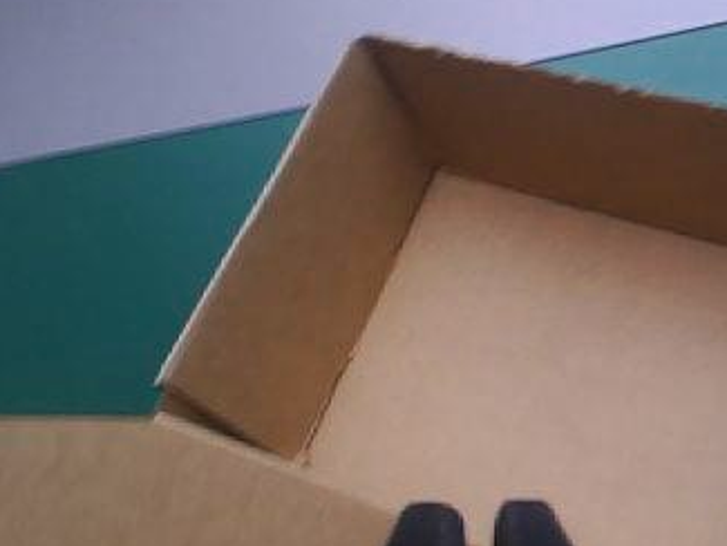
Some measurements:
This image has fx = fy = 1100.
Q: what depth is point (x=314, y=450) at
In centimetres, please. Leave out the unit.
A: 51.3
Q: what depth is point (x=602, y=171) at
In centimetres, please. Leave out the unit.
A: 49.4
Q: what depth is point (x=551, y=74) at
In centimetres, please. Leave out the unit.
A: 44.2
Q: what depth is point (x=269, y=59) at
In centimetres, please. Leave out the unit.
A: 114.2
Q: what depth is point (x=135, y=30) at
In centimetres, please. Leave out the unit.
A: 121.6
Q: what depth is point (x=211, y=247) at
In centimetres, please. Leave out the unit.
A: 58.4
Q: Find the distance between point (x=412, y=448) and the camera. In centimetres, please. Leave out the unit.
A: 50.0
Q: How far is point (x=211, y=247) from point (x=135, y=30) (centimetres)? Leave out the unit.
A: 69.7
